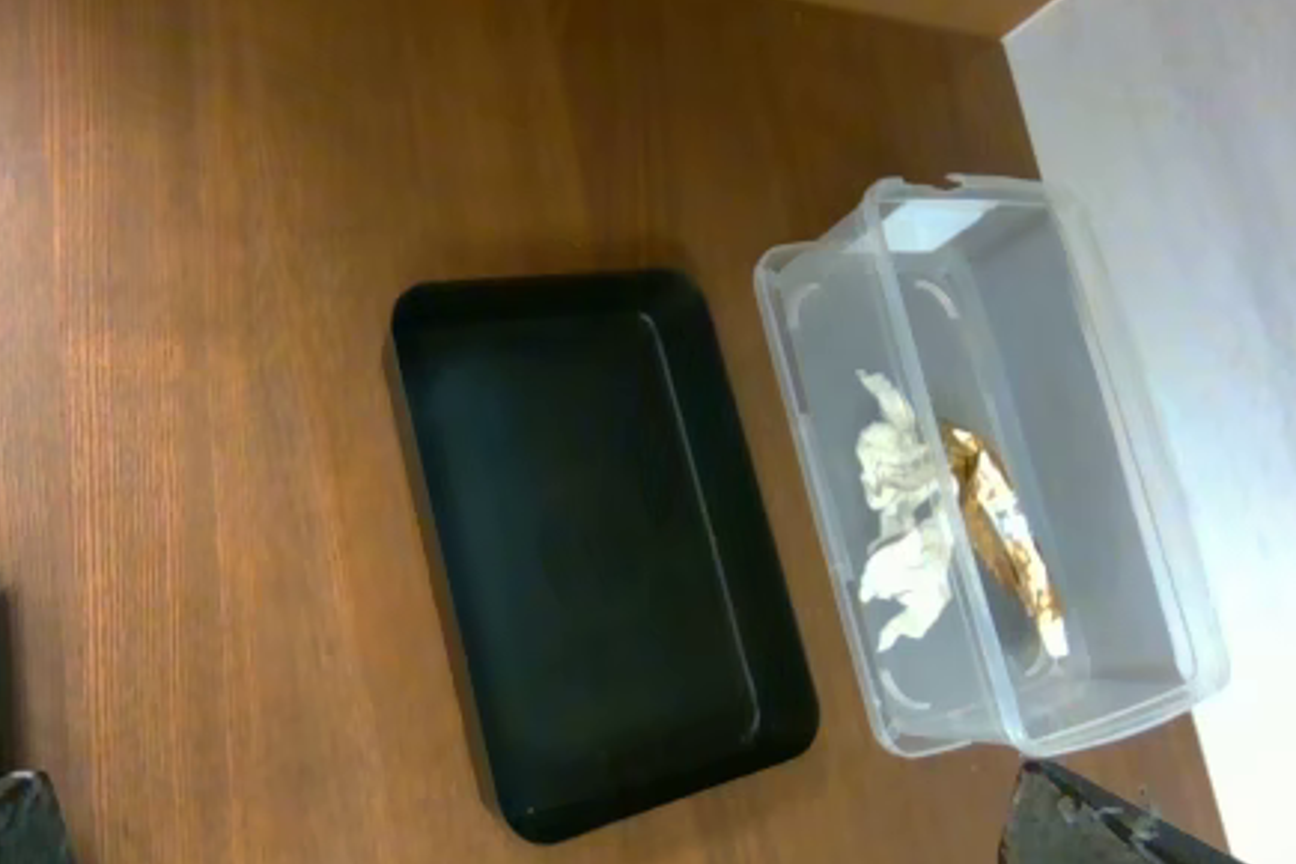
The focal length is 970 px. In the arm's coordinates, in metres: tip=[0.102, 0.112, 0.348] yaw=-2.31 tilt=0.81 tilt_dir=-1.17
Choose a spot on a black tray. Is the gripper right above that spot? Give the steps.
Black tray: at (606, 567)
Going straight down, the gripper lands at: (200, 748)
Error right in the picture ≈ 0.195 m
Error up in the picture ≈ 0.094 m
Picture right, in the arm's axes = (cos(yaw), sin(yaw)) = (cos(-2.31), sin(-2.31)) = (-0.674, -0.739)
Picture up, in the arm's axes = (-sin(yaw), cos(yaw)) = (0.739, -0.674)
Move = error right × picture right + error up × picture up = 0.195 × (-0.674, -0.739) + 0.094 × (0.739, -0.674) = (-0.062, -0.207) m
New position = tip + move = (0.102, 0.112) + (-0.062, -0.207) = (0.040, -0.095) m
Distance to move = √((-0.062)² + (-0.207)²) = 0.216 m
Lined up (within 0.02 m)? 0.216 ≥ 0.02, so no
